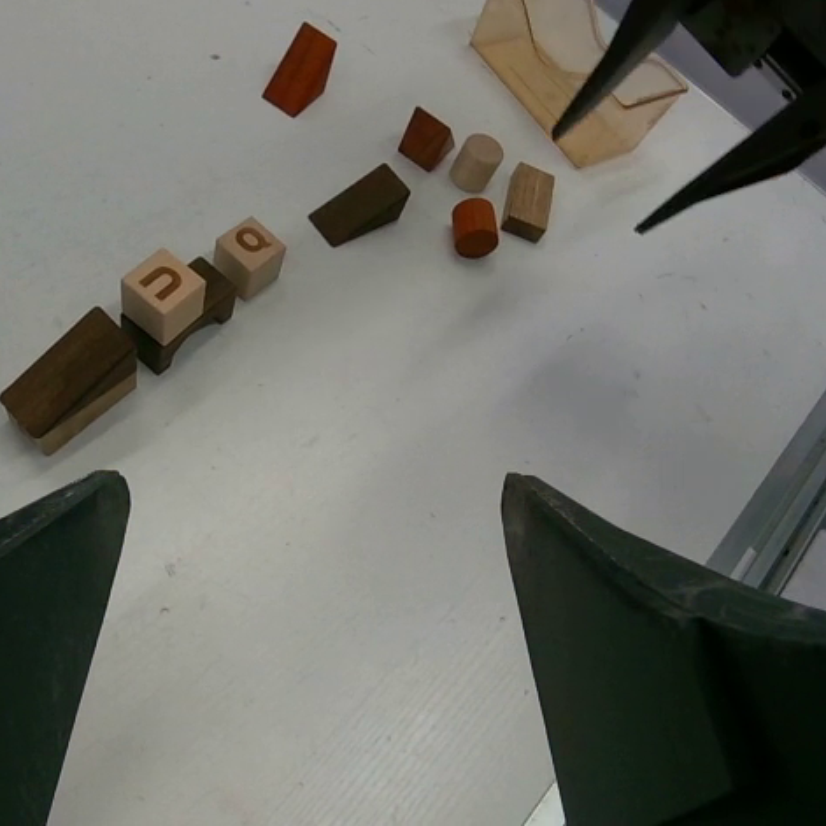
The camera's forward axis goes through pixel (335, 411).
In the camera's frame, with x right, y down, z forward, what is the (x, y, z) position of the tan cylinder in cm?
9.9, -17.7, 48.5
